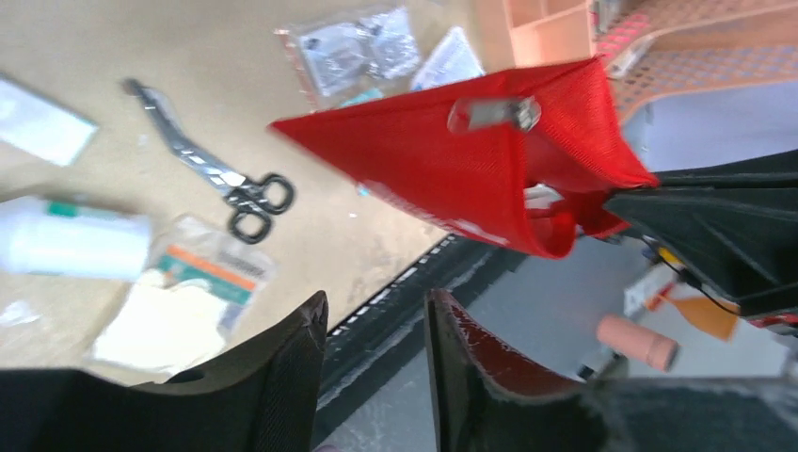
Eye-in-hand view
Lateral shift needed to align the end effector with the white bottle at 68,239?
A: right 19 centimetres
B: left 19 centimetres
Answer: B
fingertips—the red pouch at 453,174 distance?
A: 8 centimetres
B: 5 centimetres
C: 12 centimetres
Answer: B
What forward advance puts the fingertips level with the white bottle at 68,239?
A: 5 centimetres
B: 11 centimetres
C: 17 centimetres
D: 7 centimetres
Answer: D
